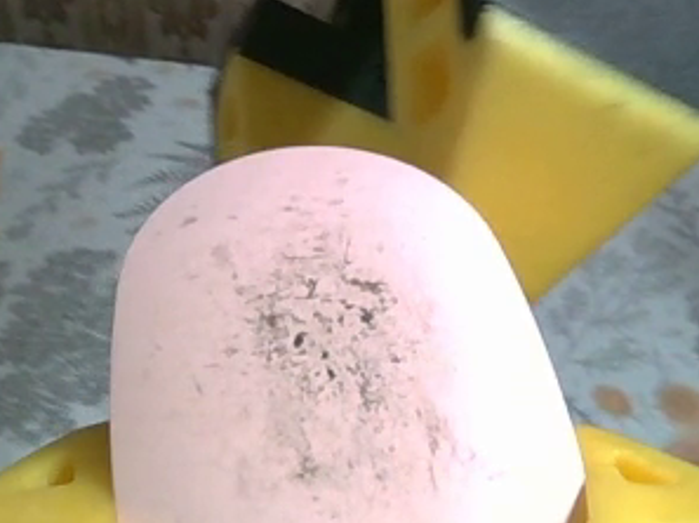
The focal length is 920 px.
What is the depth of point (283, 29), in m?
0.198
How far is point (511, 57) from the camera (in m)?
0.104
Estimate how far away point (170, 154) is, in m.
0.689
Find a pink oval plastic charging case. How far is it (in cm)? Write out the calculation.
Position in the image: (351, 469)
Edges: (111, 429), (570, 429)
Apparent size = 570 − 111 = 459 px
Physical size ≈ 3.9 cm
Distance = focal length × physical size / apparent size = 920 × 3.9 / 459 = 7.8 cm
